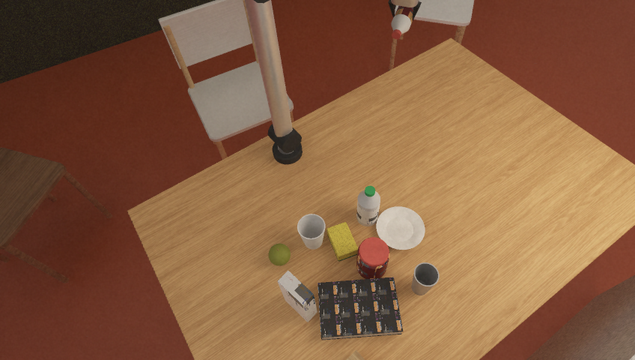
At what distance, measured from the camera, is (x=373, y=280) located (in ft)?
3.614

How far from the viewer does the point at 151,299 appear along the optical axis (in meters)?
1.876

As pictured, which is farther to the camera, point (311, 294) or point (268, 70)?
point (268, 70)

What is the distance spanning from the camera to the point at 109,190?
2.244m

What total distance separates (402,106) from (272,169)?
565 millimetres

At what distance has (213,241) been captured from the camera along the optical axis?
1229mm

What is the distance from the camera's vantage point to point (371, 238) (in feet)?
3.541

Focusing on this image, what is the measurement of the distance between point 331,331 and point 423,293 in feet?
0.910

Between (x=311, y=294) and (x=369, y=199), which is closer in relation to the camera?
(x=311, y=294)

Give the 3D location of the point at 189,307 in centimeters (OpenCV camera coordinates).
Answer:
(-37.1, 36.6, 111.9)

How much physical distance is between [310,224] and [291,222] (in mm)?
89

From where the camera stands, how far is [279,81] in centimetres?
109.2

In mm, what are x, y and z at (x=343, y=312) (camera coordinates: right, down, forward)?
(70, 361, 1058)

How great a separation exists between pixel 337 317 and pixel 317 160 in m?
0.554

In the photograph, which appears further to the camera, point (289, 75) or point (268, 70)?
point (289, 75)

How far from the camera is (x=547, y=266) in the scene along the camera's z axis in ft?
3.706

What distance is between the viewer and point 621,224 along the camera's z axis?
3.903 ft
